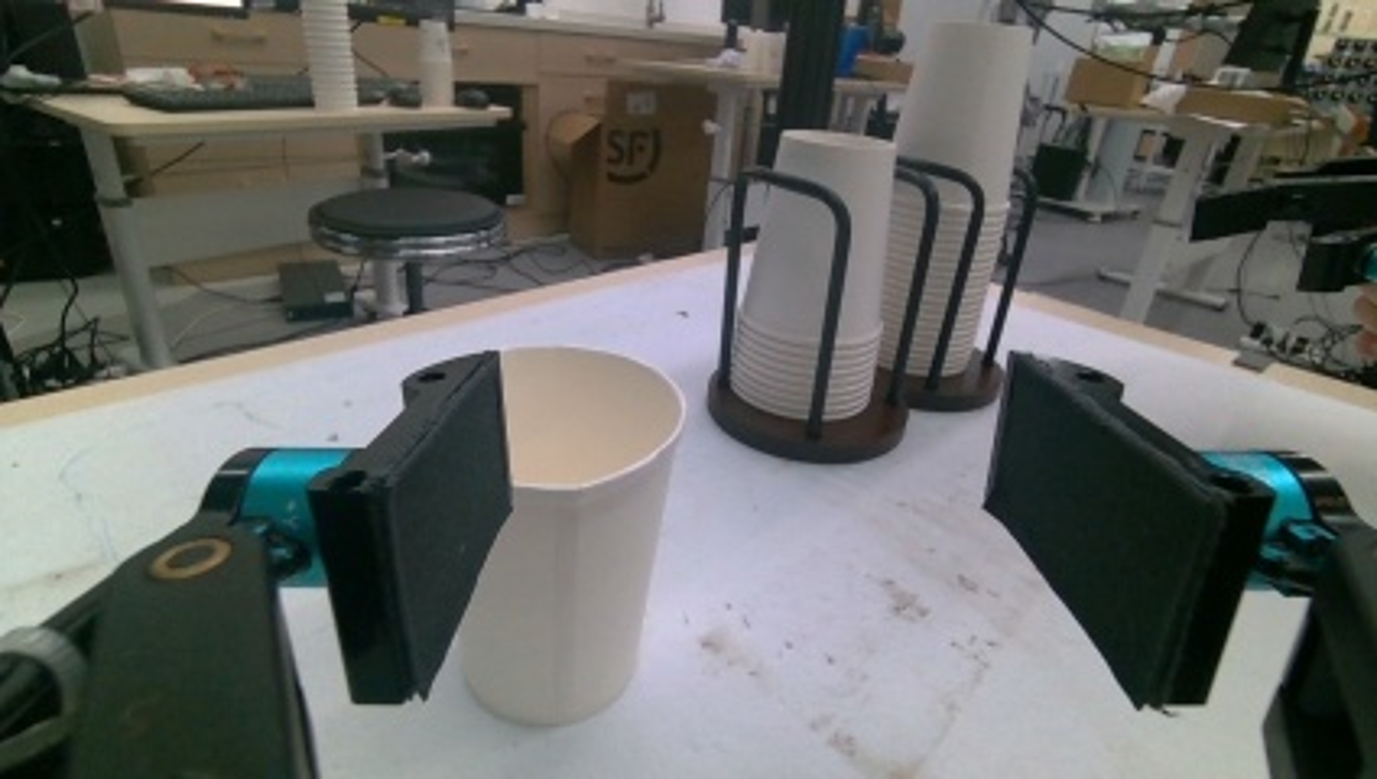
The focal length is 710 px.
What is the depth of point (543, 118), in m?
2.800
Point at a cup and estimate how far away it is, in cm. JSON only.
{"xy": [569, 527], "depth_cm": 16.2}
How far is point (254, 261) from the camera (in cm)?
224.1
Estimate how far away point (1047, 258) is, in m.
3.369
